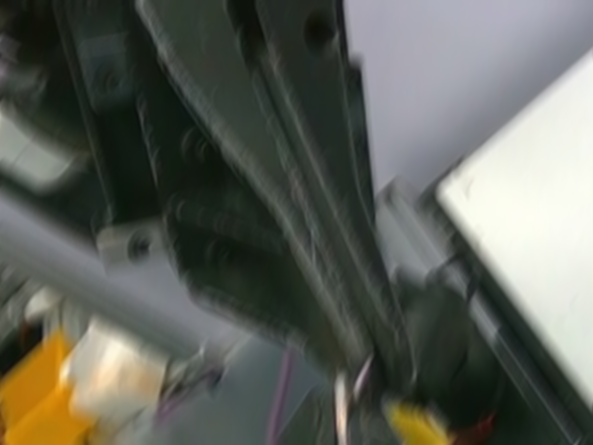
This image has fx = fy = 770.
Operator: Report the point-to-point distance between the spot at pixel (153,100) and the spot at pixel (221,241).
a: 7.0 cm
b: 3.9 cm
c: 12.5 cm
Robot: b
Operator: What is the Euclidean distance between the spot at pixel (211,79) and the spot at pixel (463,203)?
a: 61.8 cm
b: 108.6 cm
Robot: a
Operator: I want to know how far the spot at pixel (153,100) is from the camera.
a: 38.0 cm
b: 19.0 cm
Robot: b
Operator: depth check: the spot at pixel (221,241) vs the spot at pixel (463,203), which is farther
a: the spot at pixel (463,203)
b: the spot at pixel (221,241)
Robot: a
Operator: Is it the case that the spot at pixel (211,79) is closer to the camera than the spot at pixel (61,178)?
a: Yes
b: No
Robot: a
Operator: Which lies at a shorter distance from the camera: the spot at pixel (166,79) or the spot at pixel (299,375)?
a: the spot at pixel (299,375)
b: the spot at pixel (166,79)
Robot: b
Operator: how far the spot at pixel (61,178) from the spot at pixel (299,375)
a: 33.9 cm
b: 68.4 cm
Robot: a
